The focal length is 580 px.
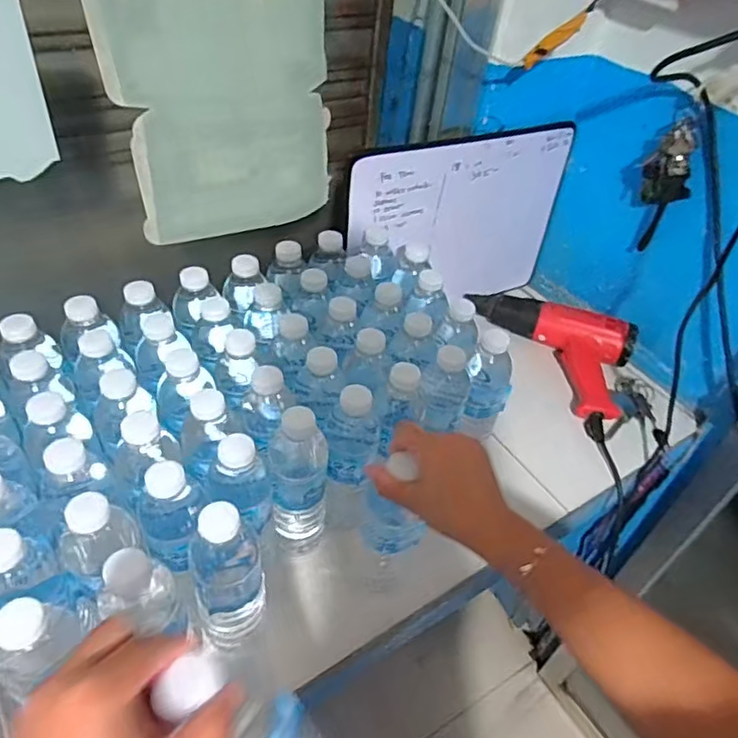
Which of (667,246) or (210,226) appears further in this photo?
(667,246)

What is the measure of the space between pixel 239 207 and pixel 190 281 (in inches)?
4.19

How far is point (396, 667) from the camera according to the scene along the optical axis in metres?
1.276

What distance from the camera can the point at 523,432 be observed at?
2.784ft

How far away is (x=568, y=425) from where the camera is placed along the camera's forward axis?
0.835 m

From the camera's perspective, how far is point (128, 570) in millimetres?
423

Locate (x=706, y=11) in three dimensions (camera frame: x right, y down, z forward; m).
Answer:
(0.399, -0.422, 0.684)

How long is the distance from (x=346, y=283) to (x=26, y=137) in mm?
376

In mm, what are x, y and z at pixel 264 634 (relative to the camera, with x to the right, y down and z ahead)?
(-105, 265, 580)

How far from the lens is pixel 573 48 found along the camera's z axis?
830 mm

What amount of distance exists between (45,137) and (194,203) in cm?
16.1

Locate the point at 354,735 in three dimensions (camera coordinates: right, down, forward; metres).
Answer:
(-0.030, 0.765, 1.211)

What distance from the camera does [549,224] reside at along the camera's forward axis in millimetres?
985

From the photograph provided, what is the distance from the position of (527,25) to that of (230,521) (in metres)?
0.673

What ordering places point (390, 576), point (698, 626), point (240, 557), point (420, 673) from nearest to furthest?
1. point (240, 557)
2. point (390, 576)
3. point (420, 673)
4. point (698, 626)

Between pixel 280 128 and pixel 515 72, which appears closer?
pixel 280 128

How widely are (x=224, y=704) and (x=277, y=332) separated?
0.402 metres

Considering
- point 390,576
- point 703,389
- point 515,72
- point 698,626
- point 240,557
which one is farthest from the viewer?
point 698,626

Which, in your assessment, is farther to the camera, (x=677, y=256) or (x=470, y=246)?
(x=470, y=246)

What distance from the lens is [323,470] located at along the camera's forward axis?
0.572 metres

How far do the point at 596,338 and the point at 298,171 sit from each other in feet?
1.649

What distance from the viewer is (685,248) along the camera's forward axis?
80.2 centimetres

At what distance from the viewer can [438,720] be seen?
124.4 cm
